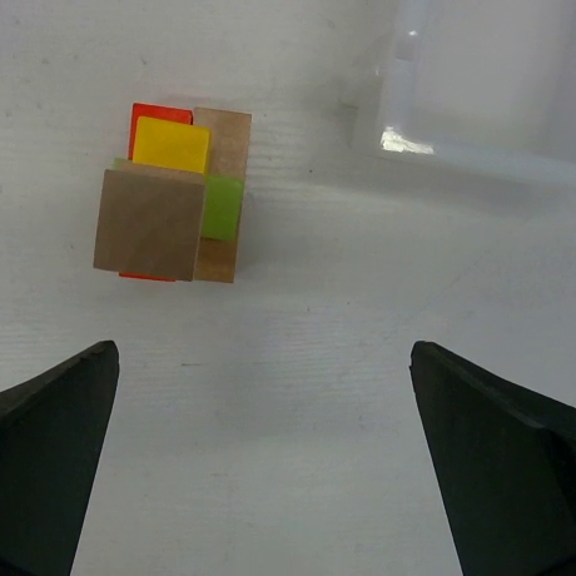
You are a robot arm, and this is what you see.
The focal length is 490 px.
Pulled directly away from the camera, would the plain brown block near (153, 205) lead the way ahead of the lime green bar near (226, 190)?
no

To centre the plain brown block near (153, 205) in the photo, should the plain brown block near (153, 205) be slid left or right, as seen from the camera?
right

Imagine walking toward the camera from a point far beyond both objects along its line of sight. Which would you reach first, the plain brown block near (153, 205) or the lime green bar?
the lime green bar

